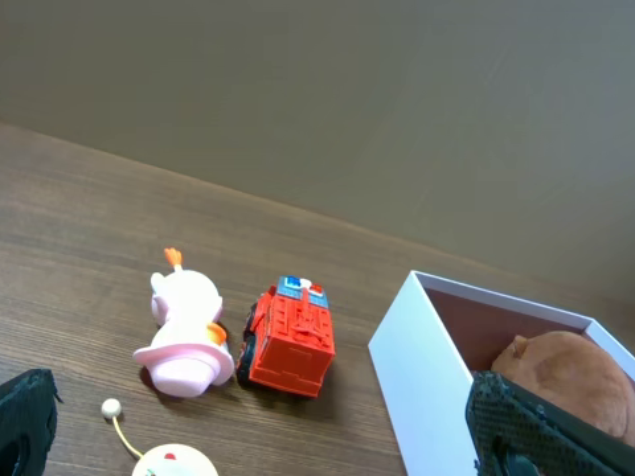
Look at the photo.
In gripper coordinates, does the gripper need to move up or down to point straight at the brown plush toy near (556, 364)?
Down.
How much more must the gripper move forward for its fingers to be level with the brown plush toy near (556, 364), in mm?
196 mm.
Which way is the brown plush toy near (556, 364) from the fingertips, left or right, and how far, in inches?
Right 9 in.
